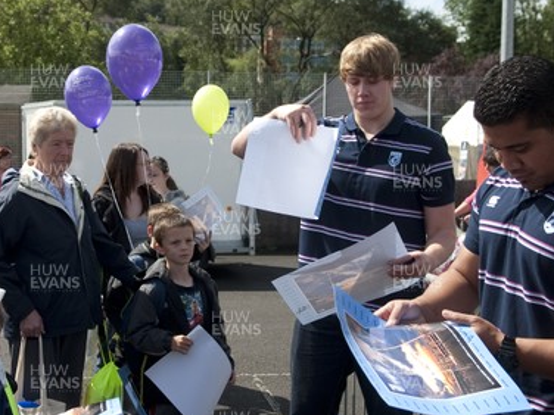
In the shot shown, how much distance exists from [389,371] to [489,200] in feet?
2.02

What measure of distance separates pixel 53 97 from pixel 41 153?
21.9m

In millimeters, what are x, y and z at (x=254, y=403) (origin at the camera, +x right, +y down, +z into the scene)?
(-180, 1538, 6250)

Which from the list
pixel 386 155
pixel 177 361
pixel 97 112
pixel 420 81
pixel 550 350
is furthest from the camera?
pixel 420 81

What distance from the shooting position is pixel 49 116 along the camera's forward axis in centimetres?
424

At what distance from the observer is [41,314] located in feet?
13.9

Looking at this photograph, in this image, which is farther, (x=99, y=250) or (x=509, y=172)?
(x=99, y=250)

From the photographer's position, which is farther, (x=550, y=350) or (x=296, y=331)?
(x=296, y=331)

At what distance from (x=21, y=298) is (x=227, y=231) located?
8.44 metres

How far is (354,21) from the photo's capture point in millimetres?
54056

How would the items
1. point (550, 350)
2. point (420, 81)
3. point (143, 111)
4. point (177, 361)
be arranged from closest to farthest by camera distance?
point (550, 350), point (177, 361), point (143, 111), point (420, 81)

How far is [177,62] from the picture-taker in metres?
57.3

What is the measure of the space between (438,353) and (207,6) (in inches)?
2021

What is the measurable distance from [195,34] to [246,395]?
47.7 meters

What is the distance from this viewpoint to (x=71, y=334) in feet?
14.2

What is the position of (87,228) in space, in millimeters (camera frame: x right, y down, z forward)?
(-1043, 118, 4364)

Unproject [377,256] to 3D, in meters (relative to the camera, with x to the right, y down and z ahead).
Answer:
(0.39, 0.19, 3.09)

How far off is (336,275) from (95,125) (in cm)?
373

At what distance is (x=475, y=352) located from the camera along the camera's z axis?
6.65 ft

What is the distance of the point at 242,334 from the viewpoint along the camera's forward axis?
8.57 meters

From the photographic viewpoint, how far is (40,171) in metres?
4.24

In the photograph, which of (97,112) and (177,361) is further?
(97,112)

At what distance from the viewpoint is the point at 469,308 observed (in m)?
2.57
